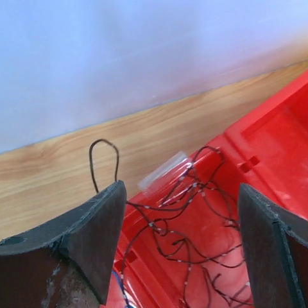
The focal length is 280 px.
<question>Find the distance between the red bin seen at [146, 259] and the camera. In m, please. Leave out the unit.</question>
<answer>0.22</answer>
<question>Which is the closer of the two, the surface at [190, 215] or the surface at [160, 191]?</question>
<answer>surface at [160, 191]</answer>
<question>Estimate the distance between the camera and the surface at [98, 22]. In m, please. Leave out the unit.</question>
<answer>0.18</answer>
